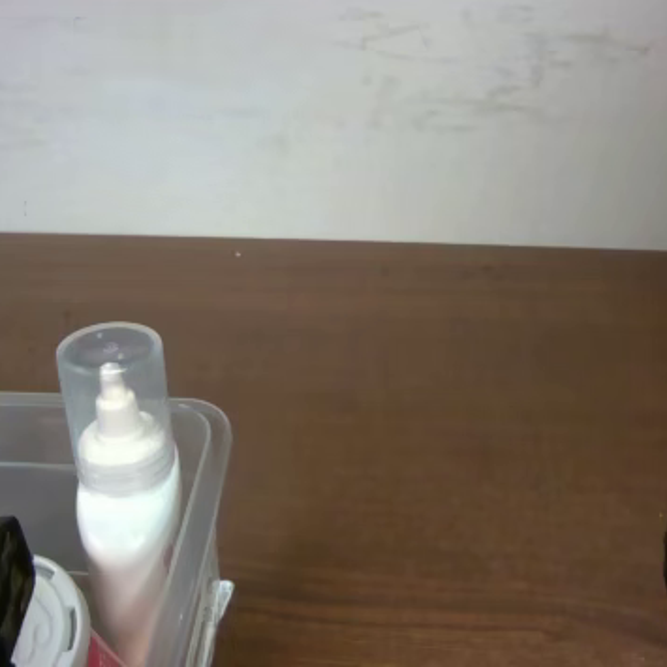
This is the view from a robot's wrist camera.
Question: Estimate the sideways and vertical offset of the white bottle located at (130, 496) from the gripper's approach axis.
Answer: left: 5.9 centimeters; down: 5.3 centimeters

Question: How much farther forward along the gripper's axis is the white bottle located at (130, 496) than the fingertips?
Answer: around 7.4 centimeters

